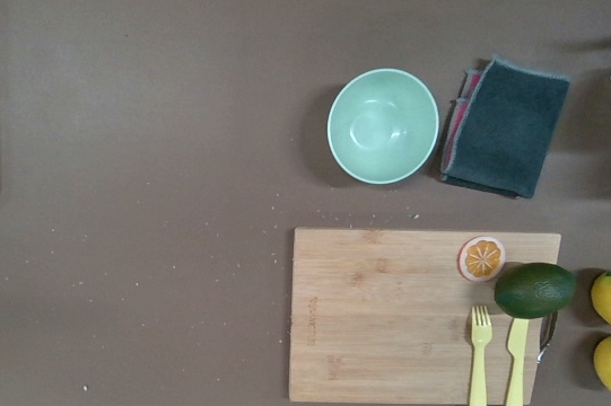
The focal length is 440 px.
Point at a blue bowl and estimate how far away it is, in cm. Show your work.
Position in the image: (384, 114)
Opposite edges: (383, 69), (383, 183)
Apparent span = 183 − 69 = 114 px
True span ≈ 11.9 cm
Distance from the camera = focal length × true span ÷ apparent span = 440 × 11.9 ÷ 114 = 45.9 cm
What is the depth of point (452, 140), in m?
0.504
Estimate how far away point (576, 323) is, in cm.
57.1
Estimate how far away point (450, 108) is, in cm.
51.0
